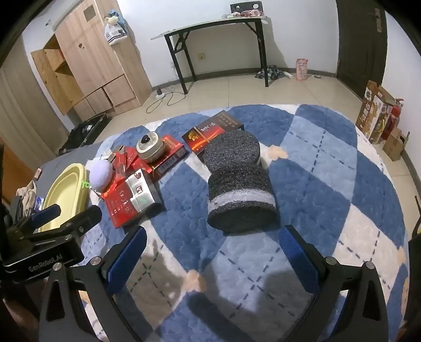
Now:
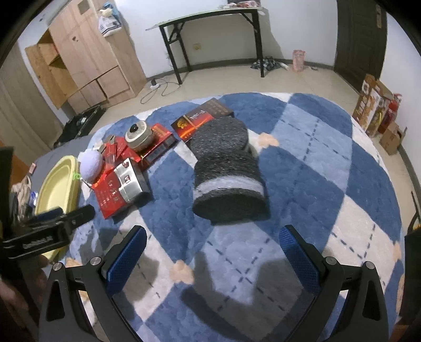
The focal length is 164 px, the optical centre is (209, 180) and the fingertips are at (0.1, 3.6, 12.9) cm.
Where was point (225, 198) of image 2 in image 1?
[240, 210]
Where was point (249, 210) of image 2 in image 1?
[261, 220]
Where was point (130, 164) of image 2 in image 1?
[143, 175]
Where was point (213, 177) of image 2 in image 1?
[229, 190]
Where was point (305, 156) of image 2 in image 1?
[312, 168]
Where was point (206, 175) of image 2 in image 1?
[222, 188]
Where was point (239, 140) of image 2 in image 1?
[252, 154]
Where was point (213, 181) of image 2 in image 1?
[229, 194]
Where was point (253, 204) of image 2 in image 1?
[265, 215]
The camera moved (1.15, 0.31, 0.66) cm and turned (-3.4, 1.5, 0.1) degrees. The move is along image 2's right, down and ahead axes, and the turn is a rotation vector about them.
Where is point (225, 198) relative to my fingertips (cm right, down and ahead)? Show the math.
Match in image 1: (240, 210)
Lens distortion: too large to triangulate
Estimated depth ≈ 15.1 cm
Right of the camera = (x − centre x) × depth ÷ focal length = (225 − 209) × 15.1 ÷ 164 = 1.5 cm
Down from the camera = (y − centre y) × depth ÷ focal length = (198 − 180) × 15.1 ÷ 164 = 1.7 cm
Offset = (right, down, depth) − fingertips = (1.5, 1.7, 15.1) − (0.1, 3.6, 12.9) = (1.4, -1.9, 2.2) cm
Would the fingertips close on that exact spot? no
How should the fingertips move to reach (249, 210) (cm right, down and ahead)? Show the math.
Match in image 1: (261, 220)
Lens distortion: small
Corrected for the turn = (261, 220) rotated by (3.4, -1.5, -0.1) degrees = (256, 209)
Shift in x = 256 − 249 = 7 px, too small to triangulate
Estimated depth ≈ 17.8 cm
Right of the camera ≈ 4.5 cm
Down from the camera ≈ 3.4 cm
Offset = (right, down, depth) − fingertips = (4.5, 3.4, 17.8) − (0.1, 3.6, 12.9) = (4.4, -0.2, 4.9) cm
Would the fingertips close on that exact spot? no
